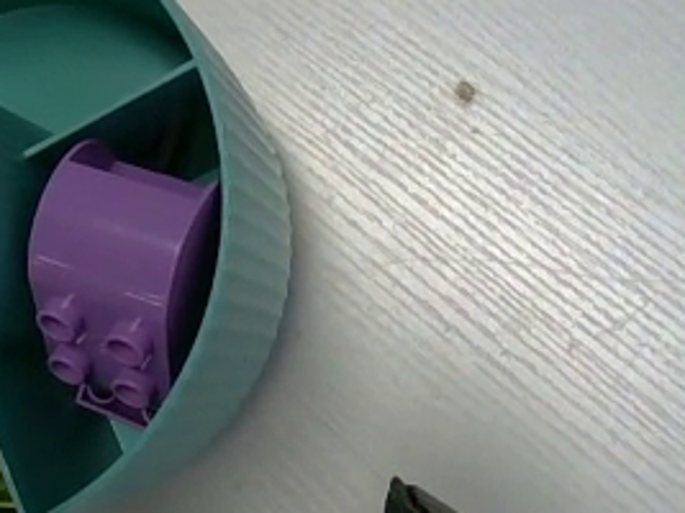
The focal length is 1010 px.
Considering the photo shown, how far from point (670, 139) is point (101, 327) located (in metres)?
0.165

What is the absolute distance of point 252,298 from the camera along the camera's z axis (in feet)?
0.753

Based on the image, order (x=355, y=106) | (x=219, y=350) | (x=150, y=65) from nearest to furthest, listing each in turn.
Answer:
(x=219, y=350) → (x=150, y=65) → (x=355, y=106)

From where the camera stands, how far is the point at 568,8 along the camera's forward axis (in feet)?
0.967

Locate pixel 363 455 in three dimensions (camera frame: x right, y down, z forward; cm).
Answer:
(0.6, 5.7, 28.7)

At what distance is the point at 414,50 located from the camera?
11.79 inches

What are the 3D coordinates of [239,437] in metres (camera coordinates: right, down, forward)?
(-0.030, 0.053, 0.293)

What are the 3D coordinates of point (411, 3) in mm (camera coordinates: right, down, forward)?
(18, -70, 301)

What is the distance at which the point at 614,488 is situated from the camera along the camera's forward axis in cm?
27.7

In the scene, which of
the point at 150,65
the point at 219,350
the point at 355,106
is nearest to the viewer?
the point at 219,350

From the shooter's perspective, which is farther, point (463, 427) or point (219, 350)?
point (463, 427)

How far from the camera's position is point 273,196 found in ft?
0.812

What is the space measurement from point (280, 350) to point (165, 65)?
0.086m

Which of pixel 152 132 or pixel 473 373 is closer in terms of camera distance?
pixel 152 132

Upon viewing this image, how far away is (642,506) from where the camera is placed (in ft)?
0.903

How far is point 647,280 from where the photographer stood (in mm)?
283

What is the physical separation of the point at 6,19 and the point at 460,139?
0.438ft

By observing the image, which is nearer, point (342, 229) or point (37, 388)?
point (37, 388)

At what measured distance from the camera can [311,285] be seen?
0.295m

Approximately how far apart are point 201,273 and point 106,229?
2.2 centimetres

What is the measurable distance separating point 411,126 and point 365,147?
0.045 feet

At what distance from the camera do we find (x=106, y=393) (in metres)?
0.213

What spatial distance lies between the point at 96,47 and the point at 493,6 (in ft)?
0.362
